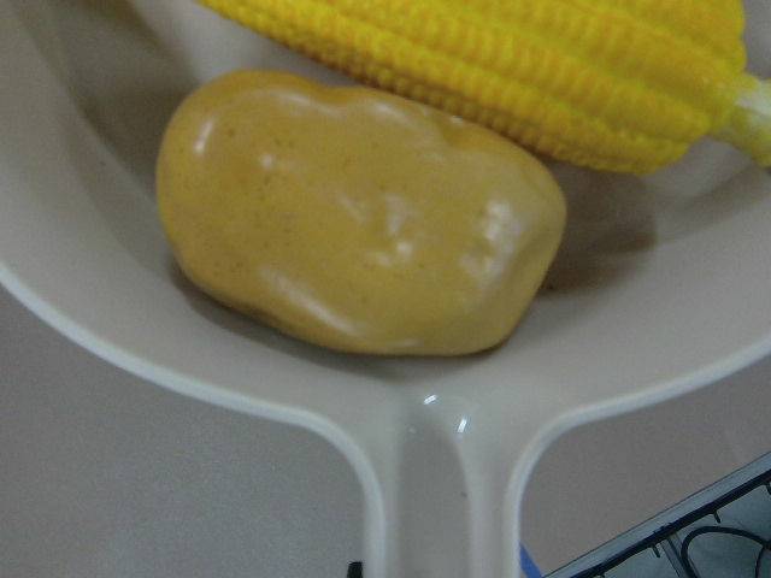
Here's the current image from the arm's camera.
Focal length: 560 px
Question: Trimming the picture from its right side, which would disappear sooner: the potato or the corn?
Answer: the corn

Question: Sweeping the gripper from the image's right edge toward its left edge, which object does it meet first, the corn or the potato?
Answer: the corn

